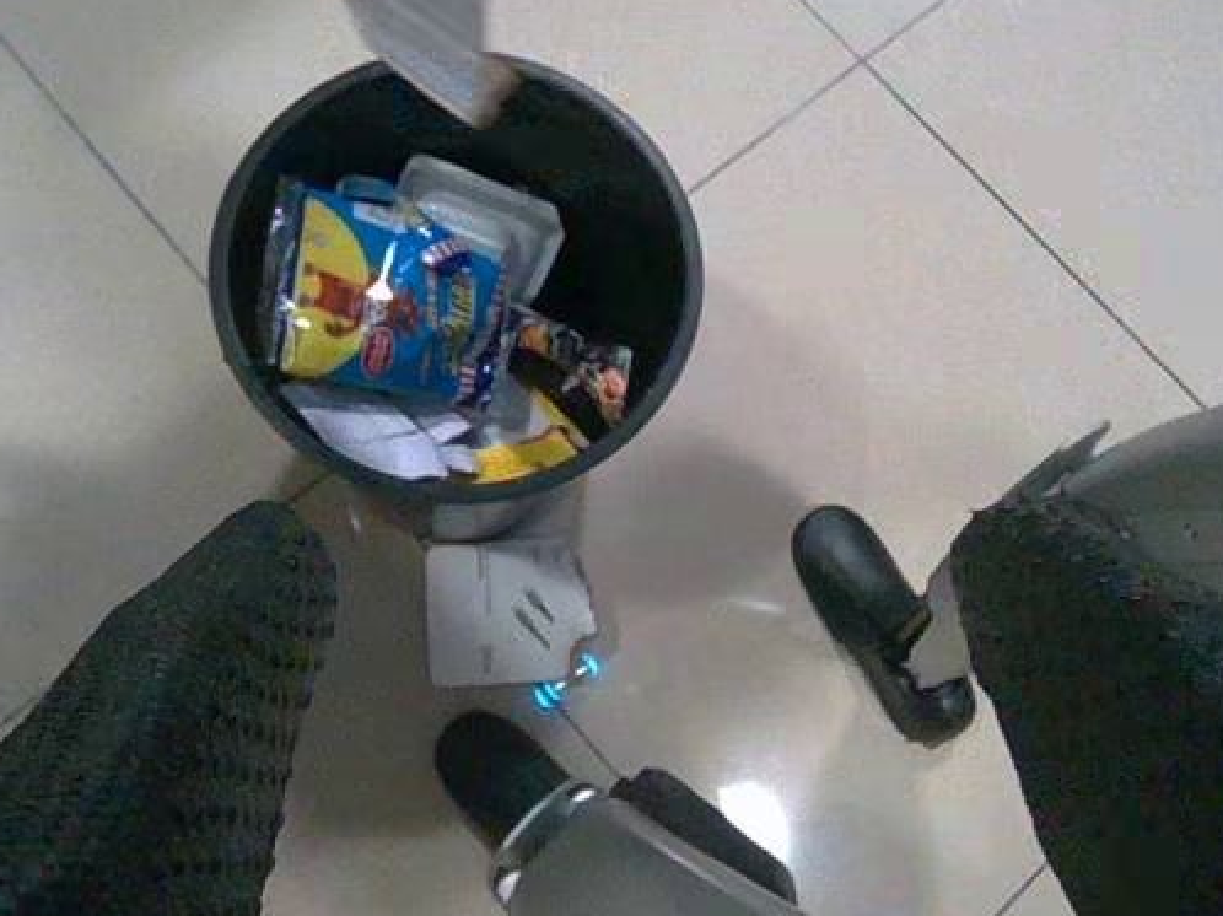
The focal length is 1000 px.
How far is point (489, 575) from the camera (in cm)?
66.7
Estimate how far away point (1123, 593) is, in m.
0.078
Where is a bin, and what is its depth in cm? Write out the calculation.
Position in the image: (340, 128)
Edges: (300, 98), (610, 453)
Size in pixels = √((610 − 300)² + (453 − 98)²) = 471 px
Physical size ≈ 24.6 cm
Depth = focal length × physical size ÷ size in pixels = 1000 × 24.6 ÷ 471 = 52.2 cm
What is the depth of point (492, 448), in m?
0.611
